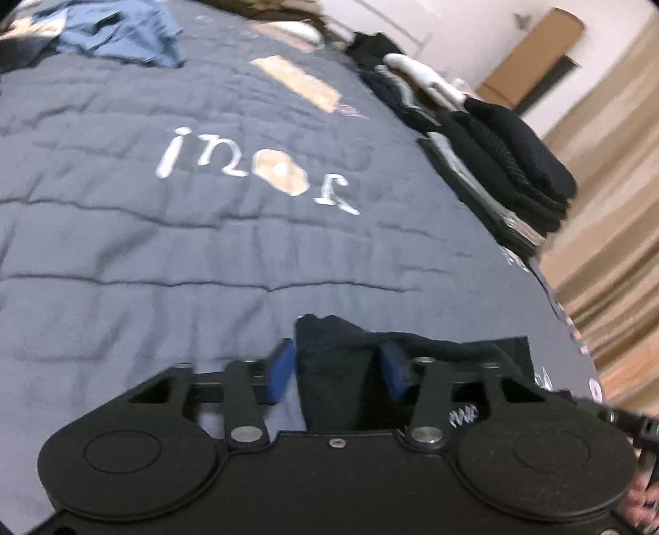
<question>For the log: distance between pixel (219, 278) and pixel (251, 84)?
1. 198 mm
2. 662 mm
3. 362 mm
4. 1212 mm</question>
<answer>3</answer>
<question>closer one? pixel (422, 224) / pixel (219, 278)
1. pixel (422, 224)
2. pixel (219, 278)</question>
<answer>2</answer>
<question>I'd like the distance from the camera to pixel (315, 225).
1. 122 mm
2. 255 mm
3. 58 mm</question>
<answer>2</answer>
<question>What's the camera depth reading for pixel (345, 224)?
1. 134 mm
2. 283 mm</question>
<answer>2</answer>
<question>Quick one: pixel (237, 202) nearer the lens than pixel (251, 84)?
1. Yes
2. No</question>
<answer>1</answer>
